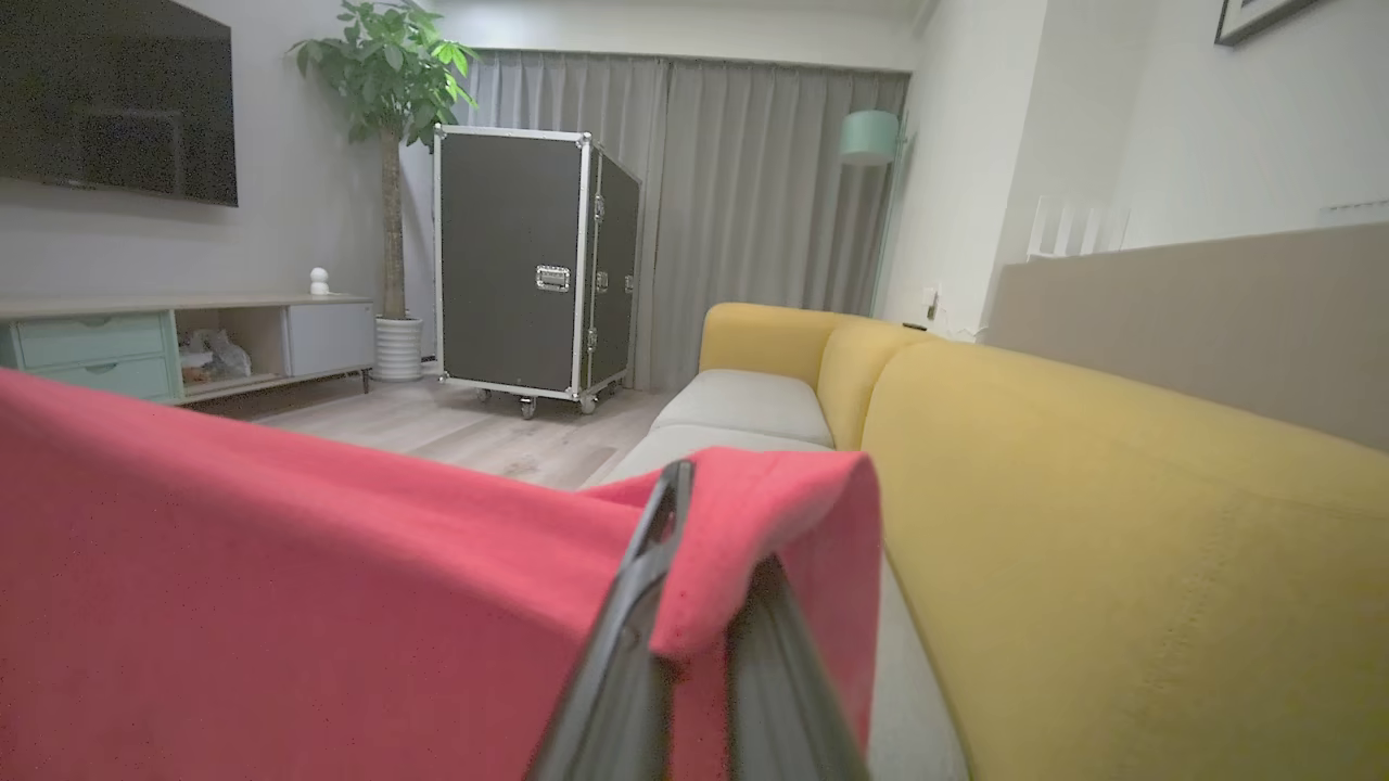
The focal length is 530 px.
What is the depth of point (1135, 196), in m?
1.31
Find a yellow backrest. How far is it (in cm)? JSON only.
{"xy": [1135, 529], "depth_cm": 40.0}
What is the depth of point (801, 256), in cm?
333.6
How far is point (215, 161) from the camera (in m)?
2.08
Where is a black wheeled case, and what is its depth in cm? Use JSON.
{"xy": [537, 199], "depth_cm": 235.8}
